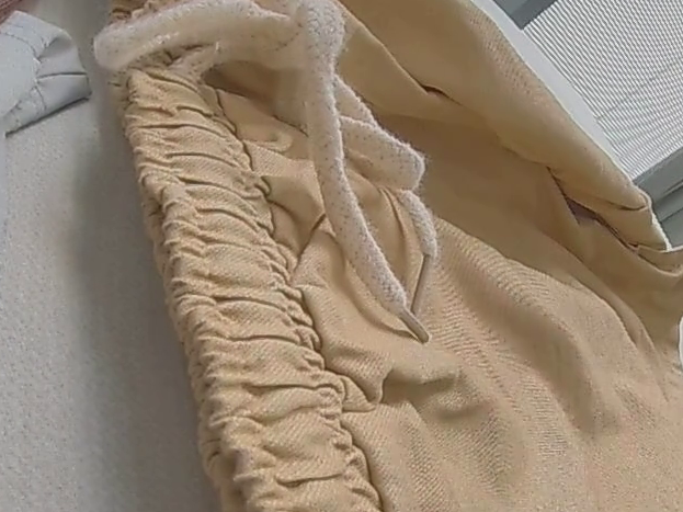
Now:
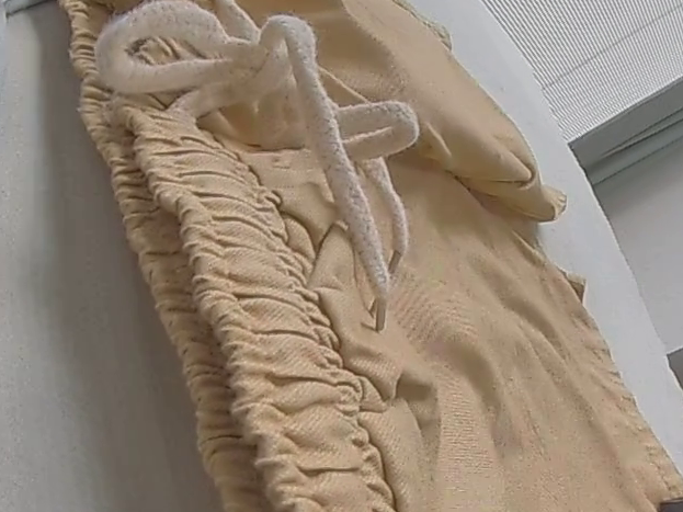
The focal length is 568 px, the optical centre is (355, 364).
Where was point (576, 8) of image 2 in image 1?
[625, 45]
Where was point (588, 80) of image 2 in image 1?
[642, 118]
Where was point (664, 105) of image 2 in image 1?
out of view
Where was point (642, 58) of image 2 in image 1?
out of view
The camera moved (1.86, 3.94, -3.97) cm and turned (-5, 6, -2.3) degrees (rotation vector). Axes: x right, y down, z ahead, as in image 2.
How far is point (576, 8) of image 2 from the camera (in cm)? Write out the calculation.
Same point in image 1: (625, 45)
Lens distortion: too large to triangulate
Estimated depth ≈ 147.5 cm
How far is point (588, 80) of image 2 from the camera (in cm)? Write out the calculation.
Same point in image 1: (642, 118)
Lens distortion: too large to triangulate
Estimated depth ≈ 177.5 cm
